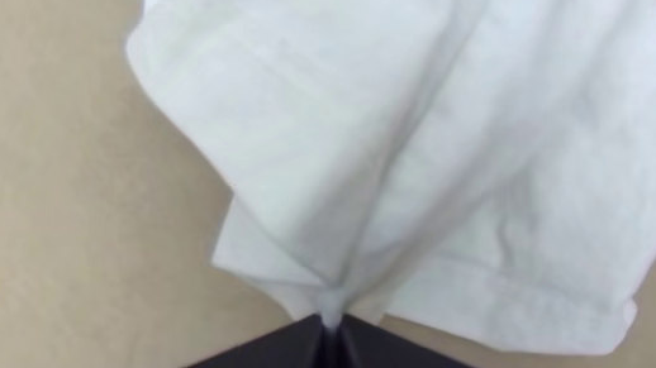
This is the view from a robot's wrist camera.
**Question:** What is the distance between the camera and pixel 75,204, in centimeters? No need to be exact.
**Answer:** 18 cm

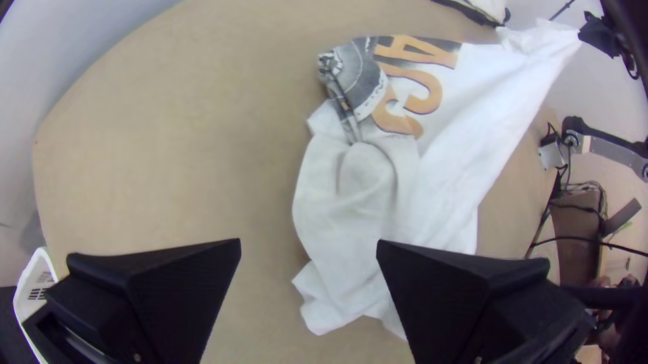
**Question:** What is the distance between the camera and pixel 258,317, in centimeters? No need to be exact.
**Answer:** 22 cm

